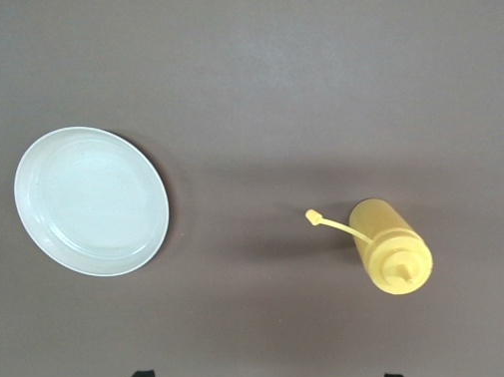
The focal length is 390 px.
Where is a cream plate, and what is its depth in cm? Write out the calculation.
Position in the image: (91, 198)
Edges: (33, 143), (149, 259)
Apparent span = sqrt((149 - 33)^2 + (259 - 143)^2) = 164 px
Real span ≈ 20.1 cm
Distance = focal length * real span / apparent span = 390 * 20.1 / 164 = 47.8 cm
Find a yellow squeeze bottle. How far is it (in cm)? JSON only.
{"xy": [394, 254], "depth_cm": 36.3}
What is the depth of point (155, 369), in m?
0.607
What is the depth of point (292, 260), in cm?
54.7
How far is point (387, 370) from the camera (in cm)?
60.7
